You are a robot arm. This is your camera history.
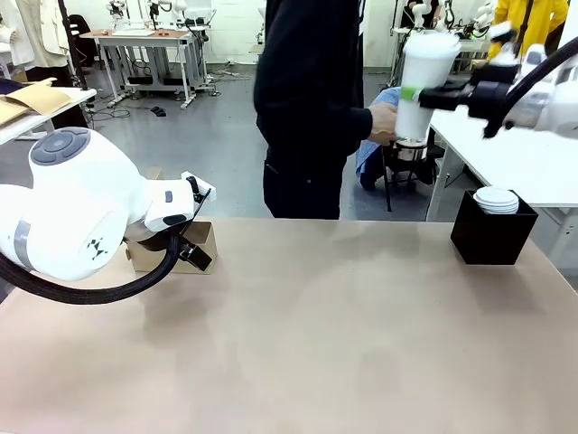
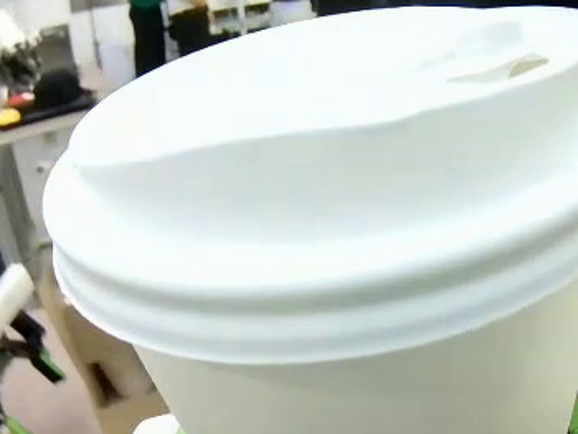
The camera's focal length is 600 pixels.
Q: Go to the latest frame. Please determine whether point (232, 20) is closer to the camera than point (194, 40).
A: no
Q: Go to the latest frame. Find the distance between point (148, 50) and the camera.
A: Point (148, 50) sits about 4.65 m away.
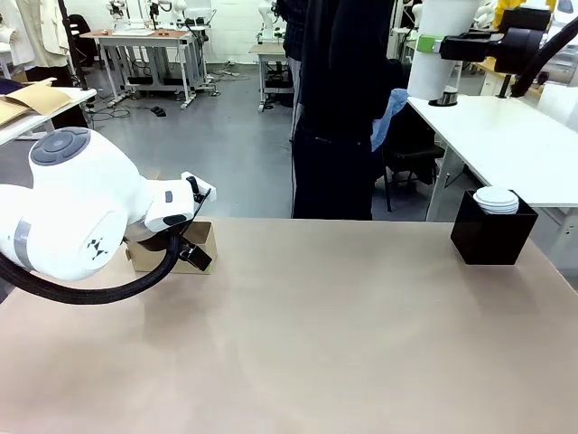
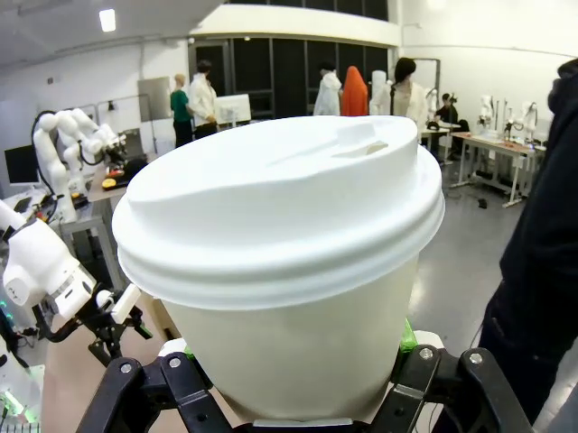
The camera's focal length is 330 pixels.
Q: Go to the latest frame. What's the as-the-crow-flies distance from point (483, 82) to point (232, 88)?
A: Around 4.90 m.
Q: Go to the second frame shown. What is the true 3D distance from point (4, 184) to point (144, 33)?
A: My estimate is 2.83 m.
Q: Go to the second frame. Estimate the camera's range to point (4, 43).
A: 2.02 m or so.
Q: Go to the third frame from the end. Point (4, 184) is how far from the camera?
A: I'd say 2.12 m.
